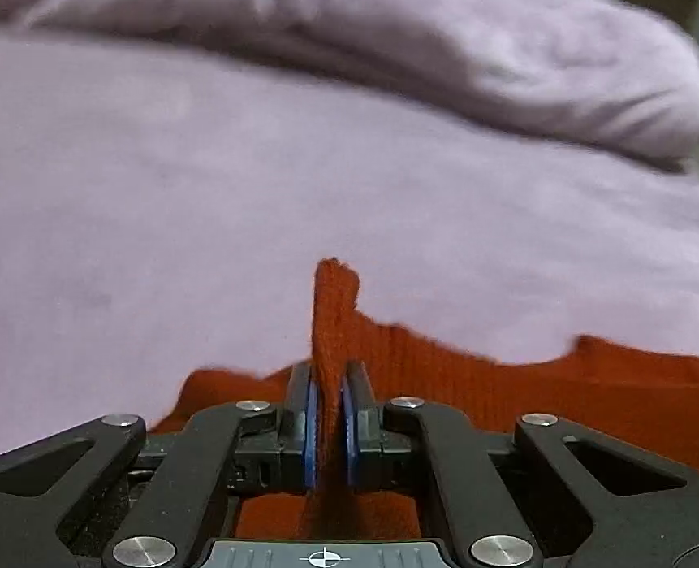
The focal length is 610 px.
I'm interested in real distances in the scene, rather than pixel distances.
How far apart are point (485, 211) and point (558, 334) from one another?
0.558 feet

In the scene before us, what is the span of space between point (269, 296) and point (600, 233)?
0.396 m

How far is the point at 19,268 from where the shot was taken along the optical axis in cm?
33.7

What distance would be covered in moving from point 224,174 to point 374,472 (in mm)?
423

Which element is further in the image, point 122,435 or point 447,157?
point 447,157

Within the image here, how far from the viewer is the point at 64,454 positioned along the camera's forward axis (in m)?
0.085

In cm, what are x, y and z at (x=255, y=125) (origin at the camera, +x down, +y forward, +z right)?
(-15.7, 58.7, -9.4)

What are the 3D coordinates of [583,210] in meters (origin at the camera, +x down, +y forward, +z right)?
(-0.080, 0.652, 0.267)

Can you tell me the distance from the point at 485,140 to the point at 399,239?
30.6cm

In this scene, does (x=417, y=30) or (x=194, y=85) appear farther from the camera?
(x=417, y=30)

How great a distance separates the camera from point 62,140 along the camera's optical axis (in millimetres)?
463

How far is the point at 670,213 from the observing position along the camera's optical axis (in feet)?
2.390

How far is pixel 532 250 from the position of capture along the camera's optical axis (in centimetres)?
54.1

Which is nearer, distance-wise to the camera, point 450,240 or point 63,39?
point 450,240

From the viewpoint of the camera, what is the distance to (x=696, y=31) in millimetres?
2637

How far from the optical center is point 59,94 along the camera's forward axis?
52.7 cm

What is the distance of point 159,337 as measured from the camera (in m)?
0.336
